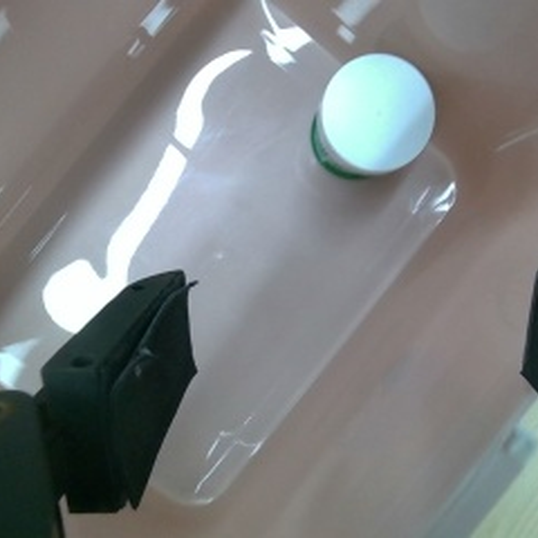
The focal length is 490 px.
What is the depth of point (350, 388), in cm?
20.9
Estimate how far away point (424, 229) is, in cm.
23.1
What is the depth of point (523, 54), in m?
0.146
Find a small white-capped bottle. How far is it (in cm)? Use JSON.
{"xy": [375, 110], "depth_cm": 16.9}
